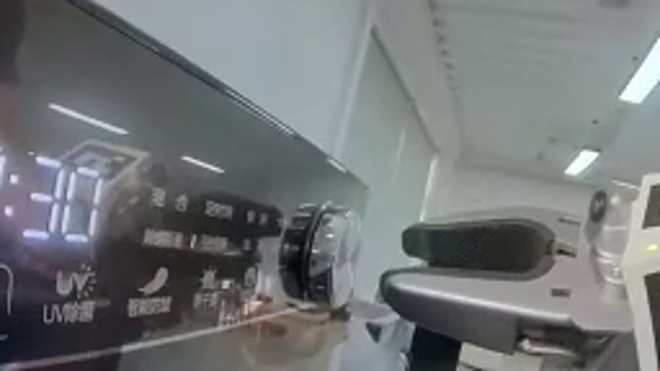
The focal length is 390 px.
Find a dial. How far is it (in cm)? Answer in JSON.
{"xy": [320, 235], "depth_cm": 21.9}
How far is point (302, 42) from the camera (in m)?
1.538
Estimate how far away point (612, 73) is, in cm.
288.4
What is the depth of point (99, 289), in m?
0.101
